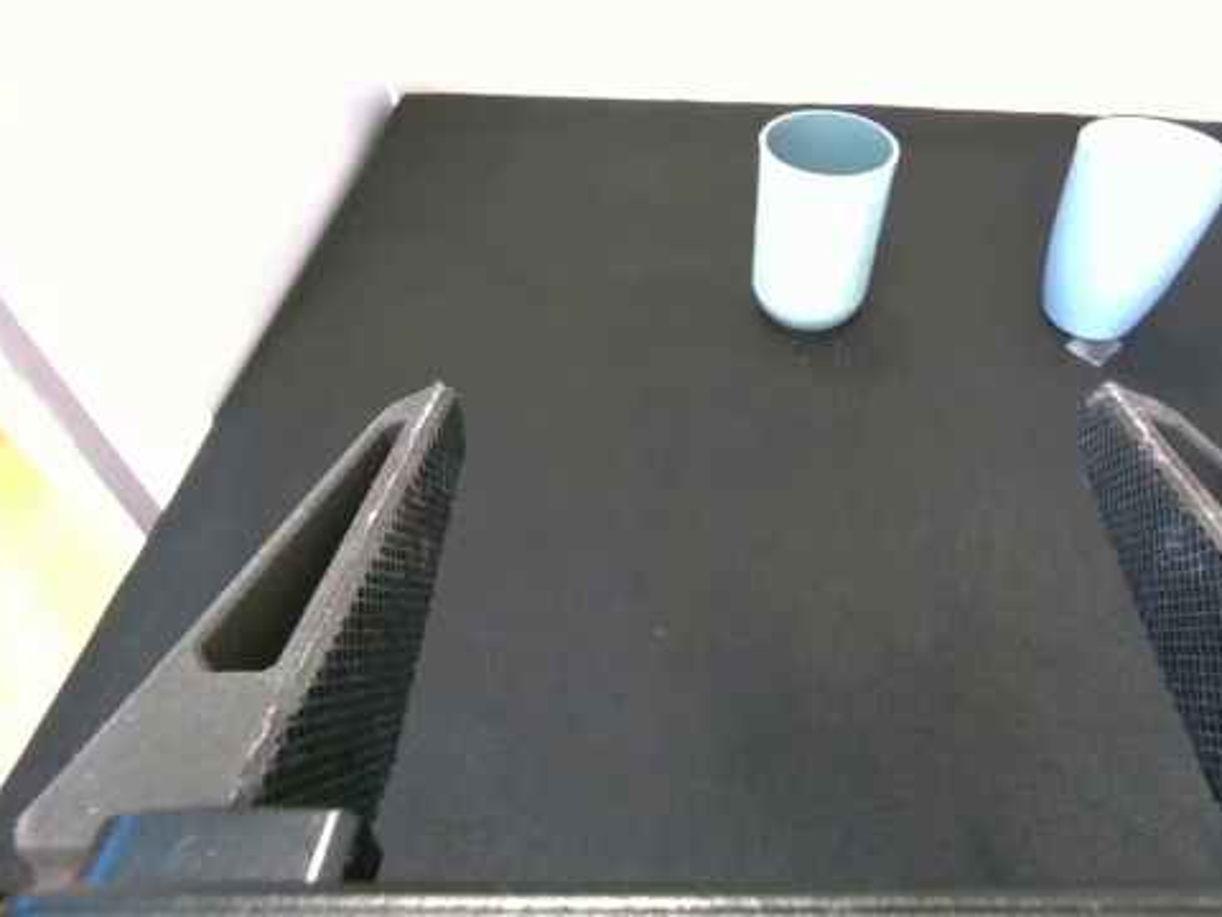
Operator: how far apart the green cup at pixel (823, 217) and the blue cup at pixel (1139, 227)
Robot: 15.8 cm
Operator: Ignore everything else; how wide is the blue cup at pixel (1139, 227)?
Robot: 7.3 cm
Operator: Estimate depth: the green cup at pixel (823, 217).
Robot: 41.2 cm
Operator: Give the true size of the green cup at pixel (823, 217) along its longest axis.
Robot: 11.7 cm
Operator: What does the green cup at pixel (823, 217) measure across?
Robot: 6.6 cm
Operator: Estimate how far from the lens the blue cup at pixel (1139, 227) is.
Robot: 40.9 cm
